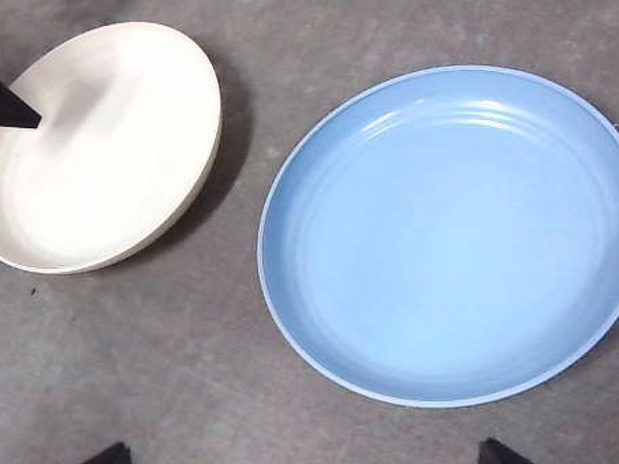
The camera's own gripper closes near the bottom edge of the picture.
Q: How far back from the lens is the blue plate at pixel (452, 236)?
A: about 34.3 cm
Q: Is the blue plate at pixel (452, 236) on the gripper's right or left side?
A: right
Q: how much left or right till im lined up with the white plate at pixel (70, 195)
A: left: 16.4 cm
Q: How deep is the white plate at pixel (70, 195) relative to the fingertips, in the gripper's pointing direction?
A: about 32.9 cm
